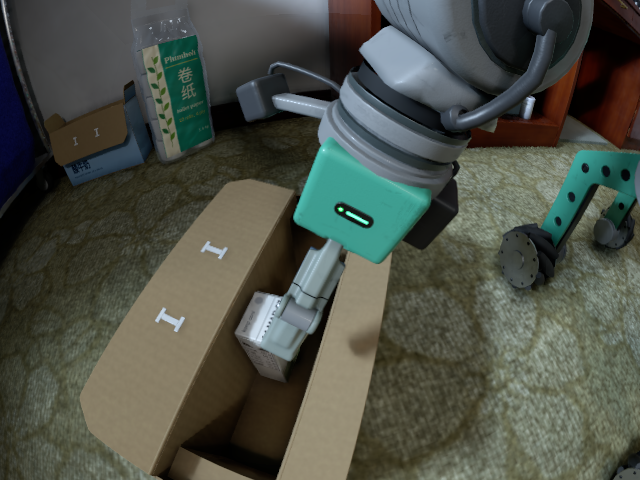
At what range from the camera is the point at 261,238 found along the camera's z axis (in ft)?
1.054

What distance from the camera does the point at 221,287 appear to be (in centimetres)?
27.0

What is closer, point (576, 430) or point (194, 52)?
point (576, 430)

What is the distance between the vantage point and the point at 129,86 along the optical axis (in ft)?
2.223

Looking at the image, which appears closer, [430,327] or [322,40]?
[430,327]

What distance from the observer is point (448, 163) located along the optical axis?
0.115 metres

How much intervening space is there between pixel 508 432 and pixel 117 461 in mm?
522

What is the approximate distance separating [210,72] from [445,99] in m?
0.962

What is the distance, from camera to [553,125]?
0.781 m

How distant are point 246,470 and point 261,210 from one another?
0.294m

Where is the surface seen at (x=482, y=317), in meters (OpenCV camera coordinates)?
(0.254, 0.121, 0.392)

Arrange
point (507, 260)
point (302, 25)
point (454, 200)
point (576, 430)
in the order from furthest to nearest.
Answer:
1. point (302, 25)
2. point (507, 260)
3. point (576, 430)
4. point (454, 200)

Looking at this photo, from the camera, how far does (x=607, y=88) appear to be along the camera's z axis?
0.926m

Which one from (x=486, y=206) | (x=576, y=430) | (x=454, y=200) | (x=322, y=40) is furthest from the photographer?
(x=322, y=40)

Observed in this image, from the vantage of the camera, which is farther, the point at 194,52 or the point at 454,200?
the point at 194,52

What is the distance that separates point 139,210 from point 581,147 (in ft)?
5.674

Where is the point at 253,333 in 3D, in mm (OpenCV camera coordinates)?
(-63, 88, 259)

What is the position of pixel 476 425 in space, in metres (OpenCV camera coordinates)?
(0.200, 0.237, 0.278)

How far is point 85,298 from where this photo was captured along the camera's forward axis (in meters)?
0.433

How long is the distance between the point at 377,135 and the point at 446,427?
35.3cm

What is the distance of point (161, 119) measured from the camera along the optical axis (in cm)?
69.1

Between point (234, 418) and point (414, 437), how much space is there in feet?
0.716

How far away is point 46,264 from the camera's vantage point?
0.499 metres
